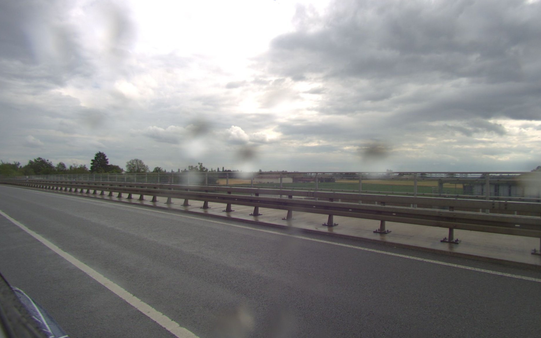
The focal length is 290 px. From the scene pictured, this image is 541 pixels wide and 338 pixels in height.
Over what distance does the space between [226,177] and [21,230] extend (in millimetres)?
8591

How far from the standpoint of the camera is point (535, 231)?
182 inches

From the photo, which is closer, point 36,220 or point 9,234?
point 9,234

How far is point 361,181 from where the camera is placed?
1018 cm

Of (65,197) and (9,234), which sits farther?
(65,197)

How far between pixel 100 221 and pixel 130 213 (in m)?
1.61

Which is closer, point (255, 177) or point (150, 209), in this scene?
point (150, 209)

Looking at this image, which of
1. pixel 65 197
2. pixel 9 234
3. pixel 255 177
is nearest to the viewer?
pixel 9 234

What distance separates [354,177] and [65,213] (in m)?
10.6

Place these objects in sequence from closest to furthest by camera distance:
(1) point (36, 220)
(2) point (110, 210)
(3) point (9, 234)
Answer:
(3) point (9, 234) < (1) point (36, 220) < (2) point (110, 210)

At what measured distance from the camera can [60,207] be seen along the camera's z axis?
12.6 meters

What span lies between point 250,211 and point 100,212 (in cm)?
572

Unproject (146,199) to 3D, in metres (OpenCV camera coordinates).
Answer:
(-6.42, 1.54, 15.04)

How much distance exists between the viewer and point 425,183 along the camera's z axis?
28.9 feet

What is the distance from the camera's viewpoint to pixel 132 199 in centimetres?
1519

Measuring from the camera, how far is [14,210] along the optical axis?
470 inches

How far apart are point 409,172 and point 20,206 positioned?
1648 centimetres

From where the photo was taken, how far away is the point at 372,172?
9.91 m

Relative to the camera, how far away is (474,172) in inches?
317

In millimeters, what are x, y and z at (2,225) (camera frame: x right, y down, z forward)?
(-7574, 1550, 8185)

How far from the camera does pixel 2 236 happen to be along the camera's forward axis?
677 centimetres

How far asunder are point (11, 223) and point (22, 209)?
433cm

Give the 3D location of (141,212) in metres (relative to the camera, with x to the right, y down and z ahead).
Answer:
(-4.62, 1.52, 10.42)
